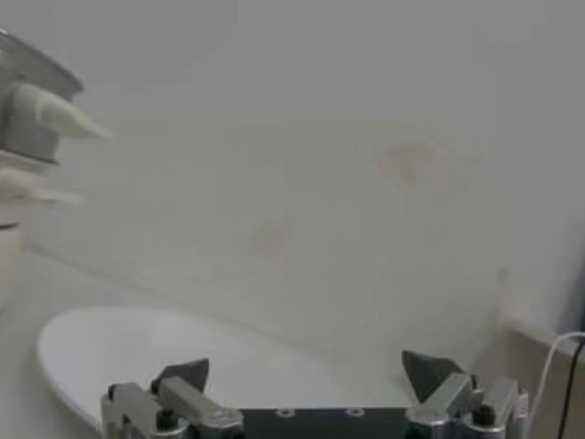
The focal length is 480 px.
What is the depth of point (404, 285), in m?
0.75
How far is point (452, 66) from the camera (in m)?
0.72
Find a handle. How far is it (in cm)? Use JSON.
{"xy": [54, 113], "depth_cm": 33.7}
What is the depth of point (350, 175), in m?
0.73
